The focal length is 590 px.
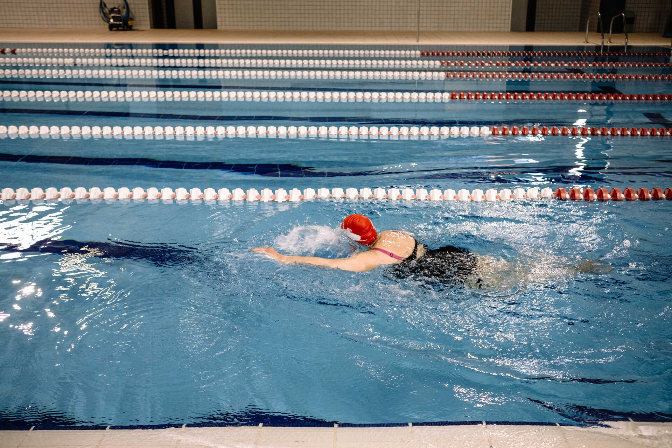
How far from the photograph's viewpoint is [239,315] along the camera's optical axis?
11.3ft

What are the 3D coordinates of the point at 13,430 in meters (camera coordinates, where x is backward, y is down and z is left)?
(-2.40, 0.83, 1.30)

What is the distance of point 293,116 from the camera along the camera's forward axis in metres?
7.60

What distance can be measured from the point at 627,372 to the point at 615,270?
109cm

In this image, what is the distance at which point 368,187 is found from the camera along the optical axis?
538cm

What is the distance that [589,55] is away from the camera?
11.6 m

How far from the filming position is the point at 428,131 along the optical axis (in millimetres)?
7012

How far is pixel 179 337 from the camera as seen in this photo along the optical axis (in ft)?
10.6

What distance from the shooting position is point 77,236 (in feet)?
14.5

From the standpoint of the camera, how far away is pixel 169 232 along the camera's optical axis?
4.48 meters

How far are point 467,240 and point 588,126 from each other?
12.5 ft

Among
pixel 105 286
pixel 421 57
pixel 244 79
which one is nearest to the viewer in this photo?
pixel 105 286

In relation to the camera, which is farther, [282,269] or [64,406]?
[282,269]

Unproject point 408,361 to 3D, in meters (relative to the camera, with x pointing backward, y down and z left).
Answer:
(-3.02, 0.70, -0.37)

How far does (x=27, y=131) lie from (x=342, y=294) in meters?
5.13

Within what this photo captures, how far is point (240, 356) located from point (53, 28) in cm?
1534

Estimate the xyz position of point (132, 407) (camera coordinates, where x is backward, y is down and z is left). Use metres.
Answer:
(-2.65, 0.82, 0.91)

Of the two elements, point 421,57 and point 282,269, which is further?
point 421,57

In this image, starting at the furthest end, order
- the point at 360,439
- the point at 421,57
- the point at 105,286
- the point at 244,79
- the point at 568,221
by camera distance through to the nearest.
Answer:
the point at 421,57 > the point at 244,79 > the point at 568,221 > the point at 105,286 > the point at 360,439

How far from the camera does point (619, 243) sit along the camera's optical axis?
4246mm

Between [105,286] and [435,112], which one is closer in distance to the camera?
[105,286]

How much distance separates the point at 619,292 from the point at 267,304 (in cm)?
212

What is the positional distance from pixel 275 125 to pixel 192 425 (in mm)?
5117
